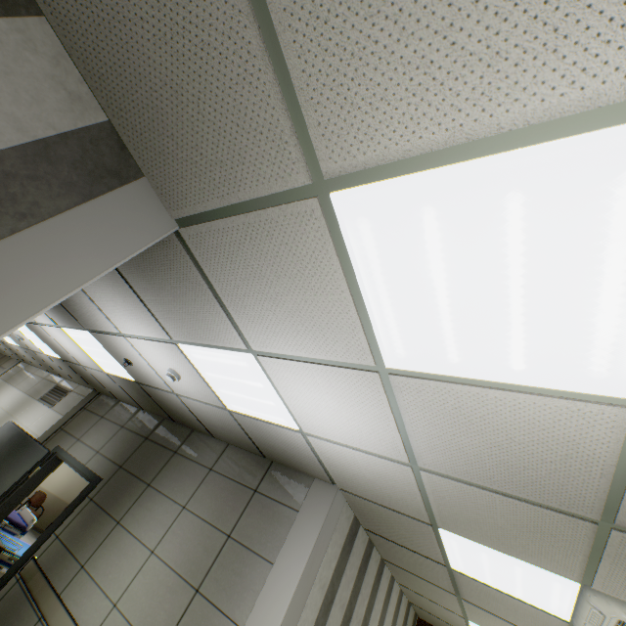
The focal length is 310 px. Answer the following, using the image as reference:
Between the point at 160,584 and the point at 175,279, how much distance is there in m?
3.21

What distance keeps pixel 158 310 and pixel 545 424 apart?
264cm

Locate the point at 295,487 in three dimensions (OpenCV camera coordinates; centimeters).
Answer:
(-19, 194, 348)

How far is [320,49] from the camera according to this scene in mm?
899

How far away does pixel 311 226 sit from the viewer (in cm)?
131

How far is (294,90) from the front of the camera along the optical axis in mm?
1015

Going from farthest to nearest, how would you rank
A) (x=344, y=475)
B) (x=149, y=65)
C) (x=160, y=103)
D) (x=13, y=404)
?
(x=13, y=404)
(x=344, y=475)
(x=160, y=103)
(x=149, y=65)

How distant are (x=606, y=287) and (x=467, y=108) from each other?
26.6 inches

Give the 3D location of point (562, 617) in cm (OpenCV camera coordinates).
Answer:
(216, 263, 270)

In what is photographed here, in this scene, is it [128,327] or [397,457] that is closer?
[397,457]

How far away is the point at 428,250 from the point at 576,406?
0.89 metres

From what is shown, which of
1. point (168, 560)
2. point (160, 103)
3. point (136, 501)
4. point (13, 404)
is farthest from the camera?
point (13, 404)

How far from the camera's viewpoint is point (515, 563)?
2.46m

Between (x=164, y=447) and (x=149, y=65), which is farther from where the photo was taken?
(x=164, y=447)

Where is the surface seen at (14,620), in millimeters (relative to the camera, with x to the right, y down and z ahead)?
(-3252, 3348, 3406)

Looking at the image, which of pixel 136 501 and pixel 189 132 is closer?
pixel 189 132

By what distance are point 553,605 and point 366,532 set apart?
1.91m

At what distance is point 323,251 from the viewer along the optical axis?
137cm

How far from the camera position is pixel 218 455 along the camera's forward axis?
4223 mm

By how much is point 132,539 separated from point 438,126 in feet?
16.1

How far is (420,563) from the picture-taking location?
367 centimetres

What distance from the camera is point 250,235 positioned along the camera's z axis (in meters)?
1.51

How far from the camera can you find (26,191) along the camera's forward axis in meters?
1.25
